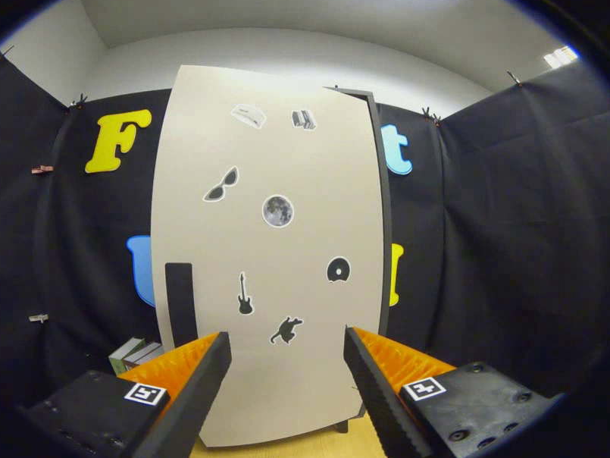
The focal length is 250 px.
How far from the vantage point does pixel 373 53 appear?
1.425 m

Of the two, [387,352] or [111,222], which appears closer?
[387,352]

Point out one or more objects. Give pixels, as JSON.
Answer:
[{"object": "dark vertical handle", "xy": [179, 303]}]

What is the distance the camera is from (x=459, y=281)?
1.102 m

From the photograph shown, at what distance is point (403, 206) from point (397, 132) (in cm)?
45.3

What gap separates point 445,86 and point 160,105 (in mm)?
2229

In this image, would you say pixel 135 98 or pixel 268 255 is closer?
pixel 268 255

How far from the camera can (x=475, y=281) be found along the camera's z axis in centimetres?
99.2

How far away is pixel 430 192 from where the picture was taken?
1.192 meters

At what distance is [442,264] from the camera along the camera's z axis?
3.937 ft

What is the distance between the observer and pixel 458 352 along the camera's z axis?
97.9 centimetres

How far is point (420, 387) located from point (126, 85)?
1676 mm

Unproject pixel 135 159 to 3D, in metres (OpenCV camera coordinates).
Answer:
(-0.618, -0.296, 0.726)

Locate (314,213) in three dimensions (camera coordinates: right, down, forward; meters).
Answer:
(0.013, -0.025, 0.348)

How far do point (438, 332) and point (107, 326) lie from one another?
1.595 meters

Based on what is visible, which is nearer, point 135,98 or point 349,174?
point 349,174

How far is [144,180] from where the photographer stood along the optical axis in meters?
0.732

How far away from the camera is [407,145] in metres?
1.164
